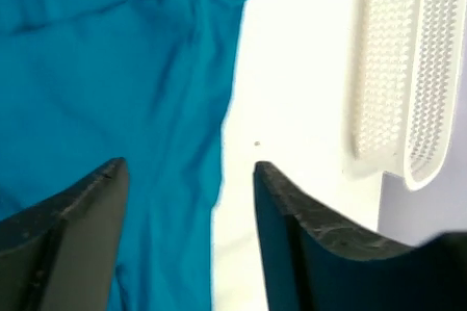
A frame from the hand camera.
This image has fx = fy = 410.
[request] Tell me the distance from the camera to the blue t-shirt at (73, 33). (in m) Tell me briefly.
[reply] Roughly 0.260 m.
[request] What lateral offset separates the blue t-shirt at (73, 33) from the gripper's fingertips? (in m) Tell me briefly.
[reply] From here, 0.079 m left.
